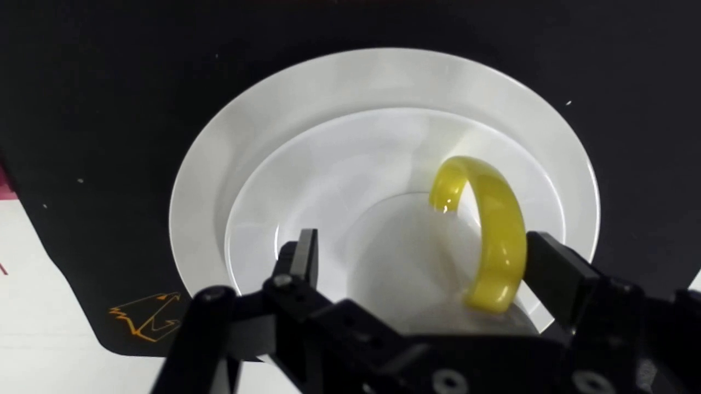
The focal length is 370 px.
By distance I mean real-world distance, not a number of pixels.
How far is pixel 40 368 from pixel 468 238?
0.393 meters

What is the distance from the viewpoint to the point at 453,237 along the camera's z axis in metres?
0.169

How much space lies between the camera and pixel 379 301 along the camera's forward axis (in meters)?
0.159

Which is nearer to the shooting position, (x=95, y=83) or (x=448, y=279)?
(x=448, y=279)

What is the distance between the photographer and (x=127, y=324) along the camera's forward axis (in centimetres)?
29.2

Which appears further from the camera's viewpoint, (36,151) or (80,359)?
(80,359)

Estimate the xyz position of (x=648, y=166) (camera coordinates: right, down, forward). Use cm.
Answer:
(16.6, -1.6, 20.5)

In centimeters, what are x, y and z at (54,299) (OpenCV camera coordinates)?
(-22.3, 7.9, 28.8)

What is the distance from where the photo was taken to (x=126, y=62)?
189 millimetres

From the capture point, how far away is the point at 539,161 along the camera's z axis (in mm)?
183

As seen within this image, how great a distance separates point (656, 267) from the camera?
239mm

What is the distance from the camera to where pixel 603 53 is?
177 millimetres

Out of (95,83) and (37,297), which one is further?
(37,297)

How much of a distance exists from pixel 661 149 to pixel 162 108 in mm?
267

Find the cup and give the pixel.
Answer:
(394, 257)

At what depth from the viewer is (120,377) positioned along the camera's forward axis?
1.102 ft

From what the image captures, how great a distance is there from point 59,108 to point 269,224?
0.423 feet

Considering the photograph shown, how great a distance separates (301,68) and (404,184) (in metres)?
0.080
